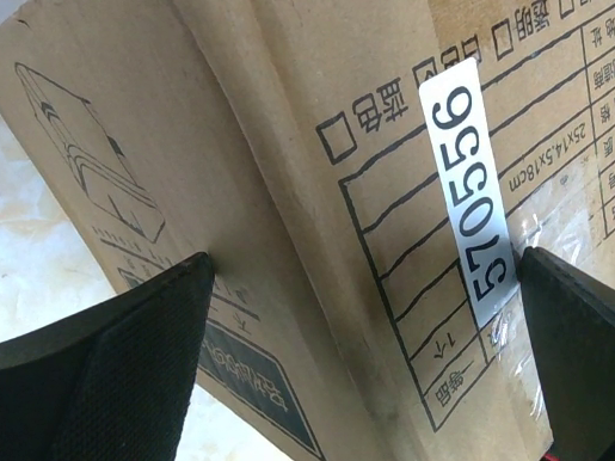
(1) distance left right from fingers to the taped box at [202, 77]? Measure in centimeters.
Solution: Left by 3.0 cm.
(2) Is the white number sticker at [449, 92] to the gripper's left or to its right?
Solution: Right.
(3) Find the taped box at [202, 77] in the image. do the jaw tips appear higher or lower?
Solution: Lower.
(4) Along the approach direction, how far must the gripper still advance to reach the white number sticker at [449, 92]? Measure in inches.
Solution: 0.5 in.
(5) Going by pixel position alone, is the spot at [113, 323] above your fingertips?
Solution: No.
